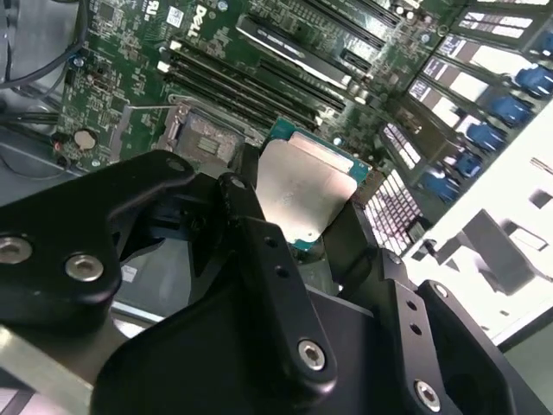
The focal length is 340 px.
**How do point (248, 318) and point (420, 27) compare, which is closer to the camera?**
Point (248, 318) is closer to the camera.

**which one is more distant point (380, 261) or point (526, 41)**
Point (526, 41) is more distant.

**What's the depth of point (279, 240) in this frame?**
8.9 cm or so.

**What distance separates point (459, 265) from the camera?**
Depth: 45.6 cm.

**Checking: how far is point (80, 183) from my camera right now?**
The camera is 7.9 cm from point (80, 183).

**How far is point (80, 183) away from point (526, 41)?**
My estimate is 24.6 cm.

